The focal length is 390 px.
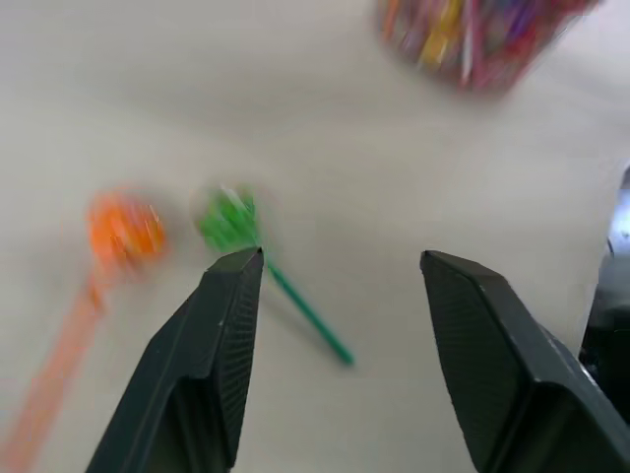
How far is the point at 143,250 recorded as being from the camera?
15.9cm

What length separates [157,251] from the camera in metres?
0.161

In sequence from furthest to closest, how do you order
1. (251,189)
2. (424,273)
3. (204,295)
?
(251,189)
(424,273)
(204,295)

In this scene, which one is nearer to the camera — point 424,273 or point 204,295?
point 204,295

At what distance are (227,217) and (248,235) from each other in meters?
0.013

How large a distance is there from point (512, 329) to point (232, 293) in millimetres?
49

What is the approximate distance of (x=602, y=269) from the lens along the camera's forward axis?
0.244 m

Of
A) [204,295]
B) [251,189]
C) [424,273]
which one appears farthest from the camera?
[251,189]

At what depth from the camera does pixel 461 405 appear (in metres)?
0.077

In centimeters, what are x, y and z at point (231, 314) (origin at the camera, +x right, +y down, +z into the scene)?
(-1.5, 1.4, 6.9)

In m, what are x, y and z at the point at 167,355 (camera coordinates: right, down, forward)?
(-0.024, 0.019, 0.063)

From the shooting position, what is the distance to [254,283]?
0.088 metres

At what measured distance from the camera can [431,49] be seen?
0.869 feet

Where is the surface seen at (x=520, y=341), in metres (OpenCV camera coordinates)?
(0.033, 0.017, 0.062)

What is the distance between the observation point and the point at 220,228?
17.3cm

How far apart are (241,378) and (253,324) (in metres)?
0.013

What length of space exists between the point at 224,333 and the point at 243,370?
1.3 centimetres

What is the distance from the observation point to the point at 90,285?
0.148 m

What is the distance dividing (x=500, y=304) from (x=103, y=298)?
13.8 centimetres

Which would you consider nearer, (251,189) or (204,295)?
(204,295)

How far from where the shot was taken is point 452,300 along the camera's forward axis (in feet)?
0.275

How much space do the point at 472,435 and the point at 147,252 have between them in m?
0.135

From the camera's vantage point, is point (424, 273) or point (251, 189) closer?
point (424, 273)
